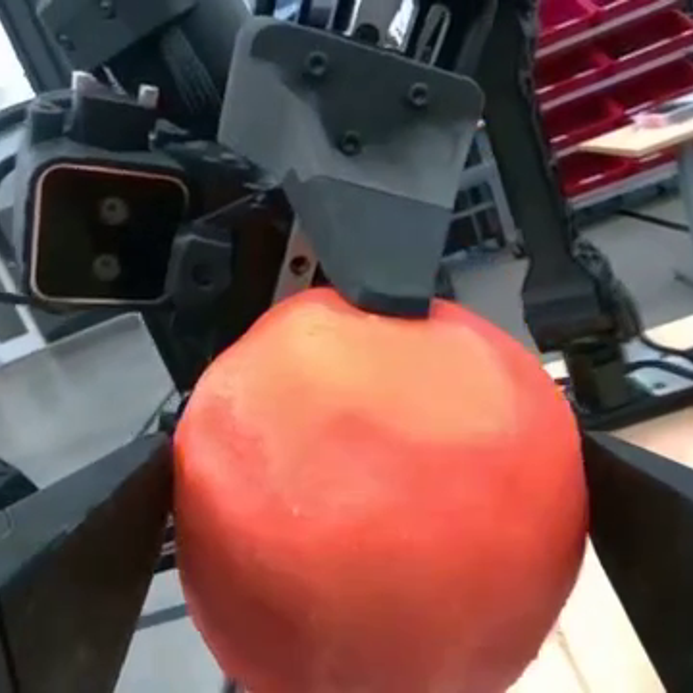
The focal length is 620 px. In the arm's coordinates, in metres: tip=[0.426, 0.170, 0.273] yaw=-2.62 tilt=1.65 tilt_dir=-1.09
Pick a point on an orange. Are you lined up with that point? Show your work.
Orange: at (378, 480)
Where the gripper would land if lowered vertically: below the picture
Offset right in the picture: about 0.002 m
Offset up in the picture: about -0.023 m (measured parallel to the ground, though from here the point appears above the landing spot)
Picture right, in the arm's axes = (cos(yaw), sin(yaw)) = (cos(-2.62), sin(-2.62)) = (-0.867, -0.498)
Picture up, in the arm's axes = (-sin(yaw), cos(yaw)) = (0.498, -0.867)
Move = offset right * picture right + offset up * picture up = 0.002 * (-0.867, -0.498) + (-0.023) * (0.498, -0.867) = (-0.013, 0.019) m
New position = tip + move = (0.426, 0.170) + (-0.013, 0.019) = (0.413, 0.189) m
Distance to move = sqrt((-0.013)^2 + 0.019^2) = 0.023 m
Lined up (within 0.02 m)? 0.023 >= 0.02, so no
